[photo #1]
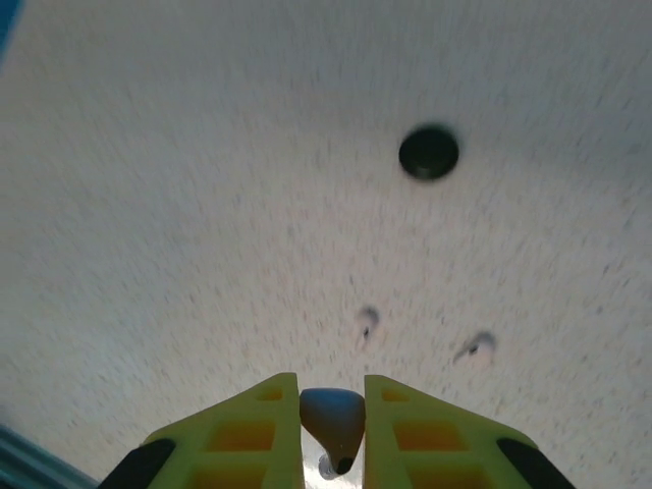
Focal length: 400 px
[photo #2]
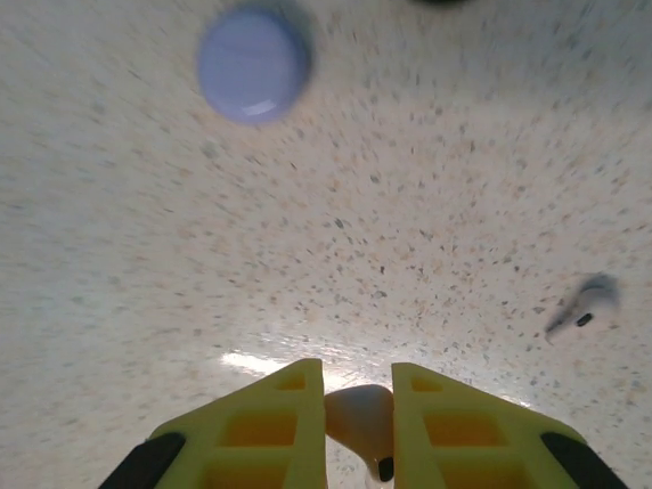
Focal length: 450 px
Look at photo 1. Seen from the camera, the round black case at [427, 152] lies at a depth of 33 cm.
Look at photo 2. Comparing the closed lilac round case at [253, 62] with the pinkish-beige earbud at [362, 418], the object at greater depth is the closed lilac round case.
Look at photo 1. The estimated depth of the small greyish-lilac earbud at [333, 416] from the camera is 9 cm.
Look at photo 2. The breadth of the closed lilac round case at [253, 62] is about 5 cm.
